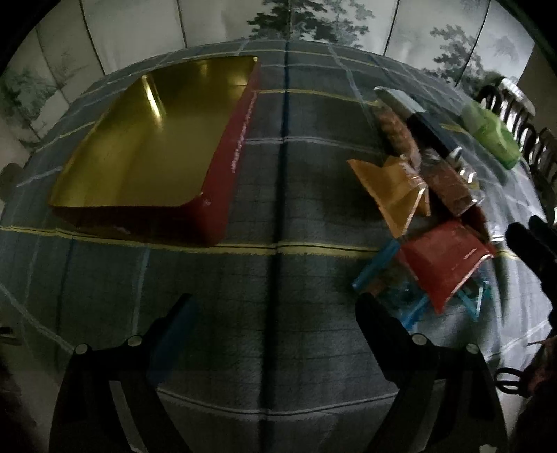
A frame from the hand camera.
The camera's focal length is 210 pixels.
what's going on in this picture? a black gripper is over a table with a dark checked cloth, with a dark red box with a gold inside on the left and a pile of small shiny wrapped items on the right.
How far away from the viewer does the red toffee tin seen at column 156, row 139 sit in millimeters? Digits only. 201
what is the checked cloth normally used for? it's used to cover and protect a table.
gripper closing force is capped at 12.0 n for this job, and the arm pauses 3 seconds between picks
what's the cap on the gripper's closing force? 12.0 n
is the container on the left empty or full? empty
